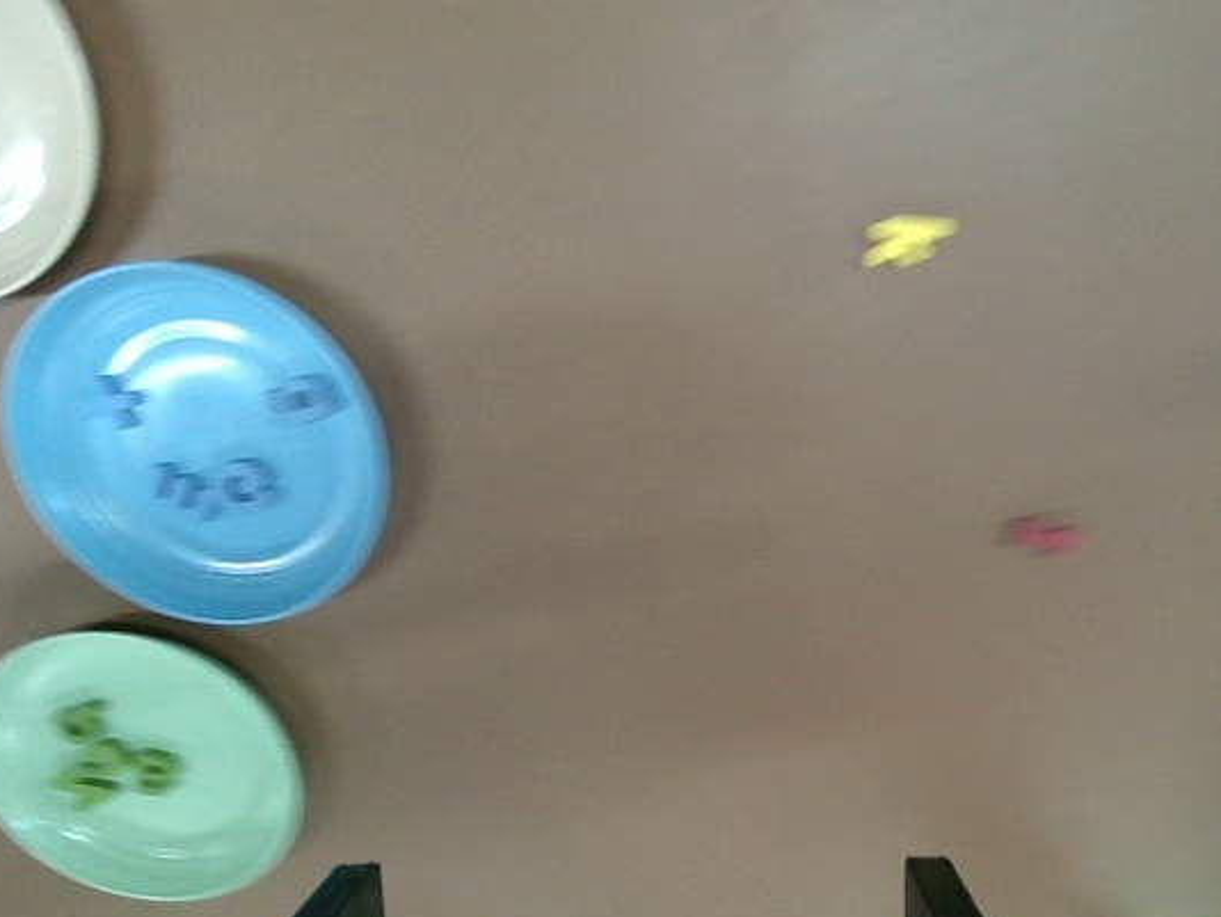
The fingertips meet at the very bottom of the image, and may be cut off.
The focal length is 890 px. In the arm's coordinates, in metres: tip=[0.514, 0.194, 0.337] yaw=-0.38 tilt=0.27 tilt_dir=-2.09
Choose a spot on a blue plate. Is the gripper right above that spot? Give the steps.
Blue plate: pixel (197, 447)
Going straight down, the gripper lands at: (697, 427)
Error right in the picture ≈ -0.277 m
Error up in the picture ≈ -0.006 m
Picture right, in the arm's axes = (cos(yaw), sin(yaw)) = (cos(-0.38), sin(-0.38)) = (0.929, -0.371)
Picture up, in the arm's axes = (-sin(yaw), cos(yaw)) = (0.371, 0.929)
Move = error right * picture right + error up * picture up = -0.277 * (0.929, -0.371) + (-0.006) * (0.371, 0.929) = (-0.260, 0.097) m
Target = tip + move = (0.514, 0.194) + (-0.260, 0.097) = (0.254, 0.291) m
Length of the move = sqrt((-0.260)^2 + 0.097^2) = 0.278 m
Lined up (within 0.02 m)? 0.278 >= 0.02, so no
